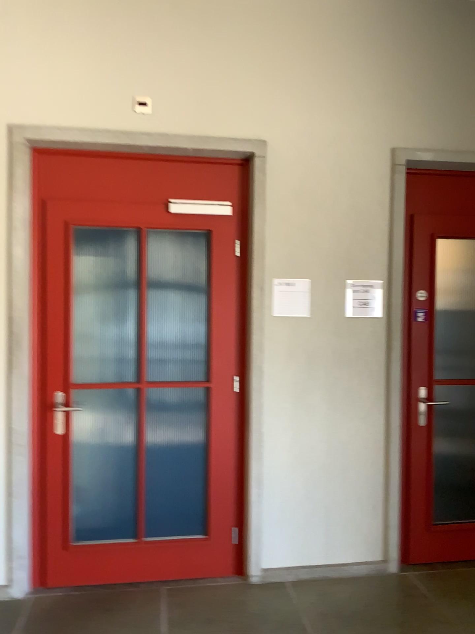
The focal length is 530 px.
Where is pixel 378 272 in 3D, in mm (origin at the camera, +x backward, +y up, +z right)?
(-3078, 218, 825)

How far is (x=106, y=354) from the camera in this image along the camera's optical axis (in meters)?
3.71

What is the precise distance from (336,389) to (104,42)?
229 cm

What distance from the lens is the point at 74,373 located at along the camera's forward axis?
3.77m

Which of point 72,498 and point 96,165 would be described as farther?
point 72,498

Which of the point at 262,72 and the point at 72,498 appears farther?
the point at 72,498

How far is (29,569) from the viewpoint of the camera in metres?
2.84

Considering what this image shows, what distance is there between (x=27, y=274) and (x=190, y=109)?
1.26 meters

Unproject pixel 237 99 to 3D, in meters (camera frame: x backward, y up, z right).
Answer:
(-2.95, 1.17, 0.01)

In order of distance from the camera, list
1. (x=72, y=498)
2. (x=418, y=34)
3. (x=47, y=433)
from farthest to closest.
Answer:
(x=72, y=498) > (x=418, y=34) > (x=47, y=433)

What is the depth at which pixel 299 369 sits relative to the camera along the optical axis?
302 centimetres

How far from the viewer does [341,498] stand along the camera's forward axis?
3.07 meters

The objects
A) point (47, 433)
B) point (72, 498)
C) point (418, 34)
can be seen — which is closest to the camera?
point (47, 433)

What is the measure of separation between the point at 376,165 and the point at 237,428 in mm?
1713

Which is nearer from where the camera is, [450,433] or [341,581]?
[341,581]

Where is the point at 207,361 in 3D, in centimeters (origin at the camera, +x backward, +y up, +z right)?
(-304, -30, -16)

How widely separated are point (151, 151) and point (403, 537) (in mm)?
2664

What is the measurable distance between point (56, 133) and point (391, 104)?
6.17ft

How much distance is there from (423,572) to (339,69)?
296 cm

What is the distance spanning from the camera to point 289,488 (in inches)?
119

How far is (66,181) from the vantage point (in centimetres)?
290

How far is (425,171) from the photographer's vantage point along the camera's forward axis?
10.4ft

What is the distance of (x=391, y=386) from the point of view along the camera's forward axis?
3.09m
